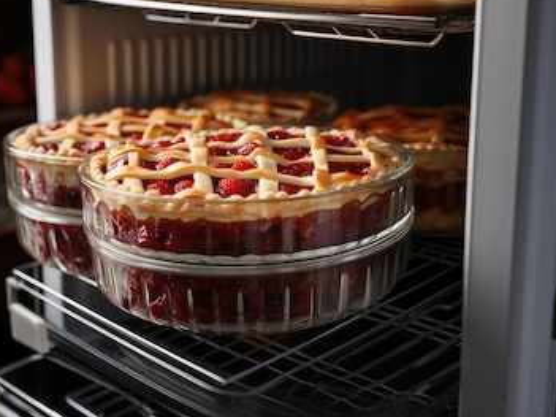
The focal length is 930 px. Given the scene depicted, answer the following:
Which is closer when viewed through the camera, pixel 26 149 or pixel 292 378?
pixel 292 378

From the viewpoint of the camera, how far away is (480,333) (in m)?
0.63

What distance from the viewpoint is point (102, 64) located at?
1.03 meters

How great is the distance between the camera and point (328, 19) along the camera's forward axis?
0.69m

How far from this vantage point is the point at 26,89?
1792mm

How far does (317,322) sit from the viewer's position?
2.42 ft

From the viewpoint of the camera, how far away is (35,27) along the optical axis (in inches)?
38.8

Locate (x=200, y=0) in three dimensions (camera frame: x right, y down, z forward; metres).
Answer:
(-0.07, -0.18, 0.81)

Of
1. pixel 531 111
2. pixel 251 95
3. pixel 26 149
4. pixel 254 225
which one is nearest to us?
pixel 531 111

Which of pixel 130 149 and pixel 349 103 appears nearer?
pixel 130 149

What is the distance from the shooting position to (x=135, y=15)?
1037 millimetres

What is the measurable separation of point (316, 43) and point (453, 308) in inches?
19.0

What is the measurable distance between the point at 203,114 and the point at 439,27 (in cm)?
41

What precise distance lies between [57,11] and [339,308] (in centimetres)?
46

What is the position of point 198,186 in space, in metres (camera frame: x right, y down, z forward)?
(-0.06, -0.02, 0.73)

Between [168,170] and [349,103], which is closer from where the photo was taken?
[168,170]

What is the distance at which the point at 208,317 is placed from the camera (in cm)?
72

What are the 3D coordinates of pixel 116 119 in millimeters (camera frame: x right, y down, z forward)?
(-171, -94, 970)

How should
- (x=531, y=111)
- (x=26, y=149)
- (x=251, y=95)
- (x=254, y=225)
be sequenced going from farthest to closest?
(x=251, y=95), (x=26, y=149), (x=254, y=225), (x=531, y=111)

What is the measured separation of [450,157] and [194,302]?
0.36 metres

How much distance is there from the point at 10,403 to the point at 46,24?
413 millimetres

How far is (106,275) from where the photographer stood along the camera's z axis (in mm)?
764

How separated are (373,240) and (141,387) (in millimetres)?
273
